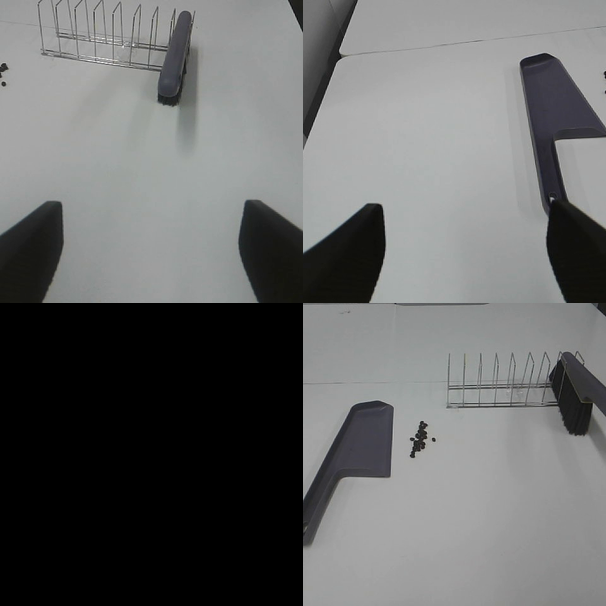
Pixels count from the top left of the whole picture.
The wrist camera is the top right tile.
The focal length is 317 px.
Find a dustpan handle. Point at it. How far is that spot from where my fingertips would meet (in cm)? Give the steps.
Where the fingertips would meet: at (464, 224), depth ≈ 12.1 cm
Dustpan handle: at (550, 180), depth ≈ 43.4 cm
Forward = object depth − fingertip depth = 43.4 − 12.1 = 31.3 cm
Right of the fingertips ≈ 11.8 cm
Down from the fingertips ≈ 2.3 cm
Straight-line distance = √(forward² + right² + down²) = √(31.3² + 11.8² + 2.3²) = 33.5 cm
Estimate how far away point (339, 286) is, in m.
0.08
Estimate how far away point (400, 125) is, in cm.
53.2
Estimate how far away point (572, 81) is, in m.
0.57
